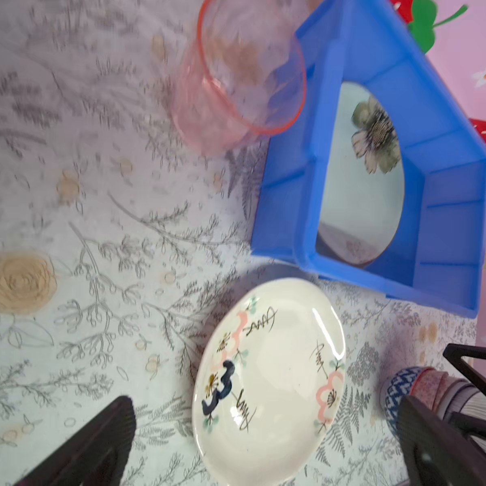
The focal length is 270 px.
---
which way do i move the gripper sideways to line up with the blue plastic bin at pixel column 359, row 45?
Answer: Right.
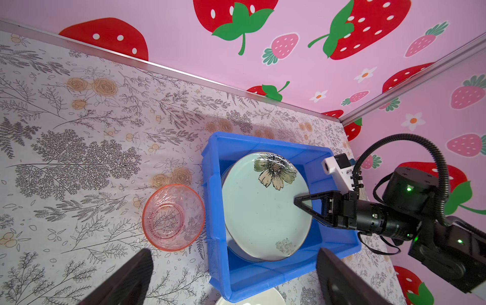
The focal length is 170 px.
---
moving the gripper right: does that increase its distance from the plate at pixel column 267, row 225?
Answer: Nope.
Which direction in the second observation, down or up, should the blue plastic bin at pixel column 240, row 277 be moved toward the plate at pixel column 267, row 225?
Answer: Up.
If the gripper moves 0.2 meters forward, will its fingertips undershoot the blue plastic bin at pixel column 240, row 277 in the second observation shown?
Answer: Nope.
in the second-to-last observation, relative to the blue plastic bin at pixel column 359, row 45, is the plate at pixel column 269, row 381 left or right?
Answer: Left.
